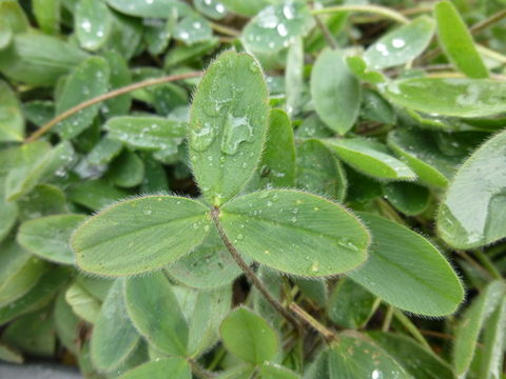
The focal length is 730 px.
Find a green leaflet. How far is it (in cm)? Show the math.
Pixel: (228, 125)
Opposite edges: (216, 204), (238, 54)
Size in the image = √((238 − 216)² + (204 − 54)²) = 152 px
Physical size ≈ 2.4 cm
Depth = focal length × physical size ÷ size in the image = 730 × 2.4 ÷ 152 = 11.5 cm
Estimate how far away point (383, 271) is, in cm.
12.3
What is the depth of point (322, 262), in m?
0.11
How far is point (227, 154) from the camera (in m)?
0.12
